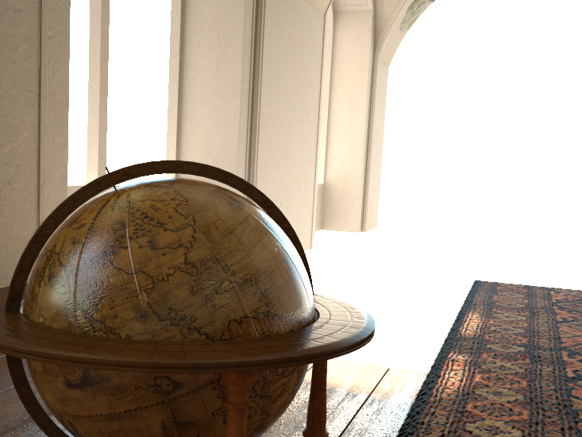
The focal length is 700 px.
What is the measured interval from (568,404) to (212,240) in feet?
11.5

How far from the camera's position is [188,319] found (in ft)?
5.86

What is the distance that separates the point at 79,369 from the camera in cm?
181

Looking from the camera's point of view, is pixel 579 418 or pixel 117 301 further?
pixel 579 418

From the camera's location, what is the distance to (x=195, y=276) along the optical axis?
182 centimetres

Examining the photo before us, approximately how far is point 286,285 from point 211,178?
1.52 ft

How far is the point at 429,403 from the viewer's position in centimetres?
440

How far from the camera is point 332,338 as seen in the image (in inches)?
74.6

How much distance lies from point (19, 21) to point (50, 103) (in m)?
0.74

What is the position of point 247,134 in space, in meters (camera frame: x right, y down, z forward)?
(-0.61, -1.17, 9.90)

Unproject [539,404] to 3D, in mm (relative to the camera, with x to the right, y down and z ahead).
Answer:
(1589, 1187, 4513)

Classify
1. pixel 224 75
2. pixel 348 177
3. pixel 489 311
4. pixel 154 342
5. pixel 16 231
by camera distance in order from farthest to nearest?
pixel 348 177 > pixel 224 75 > pixel 489 311 > pixel 16 231 > pixel 154 342

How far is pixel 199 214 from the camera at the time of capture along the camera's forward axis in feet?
6.37

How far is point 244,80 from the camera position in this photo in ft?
31.8

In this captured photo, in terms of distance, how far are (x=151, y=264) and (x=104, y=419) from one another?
1.44 feet

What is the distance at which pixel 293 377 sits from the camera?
202cm

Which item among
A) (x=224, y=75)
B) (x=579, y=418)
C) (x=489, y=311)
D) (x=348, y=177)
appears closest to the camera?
(x=579, y=418)

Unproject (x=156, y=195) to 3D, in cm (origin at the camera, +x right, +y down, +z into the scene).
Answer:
(-38, -7, 199)

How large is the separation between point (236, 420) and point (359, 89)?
15848 millimetres

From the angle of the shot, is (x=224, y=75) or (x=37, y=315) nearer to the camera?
(x=37, y=315)

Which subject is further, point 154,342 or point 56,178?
point 56,178

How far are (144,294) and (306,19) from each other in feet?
34.7

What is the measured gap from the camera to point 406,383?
4.88 metres
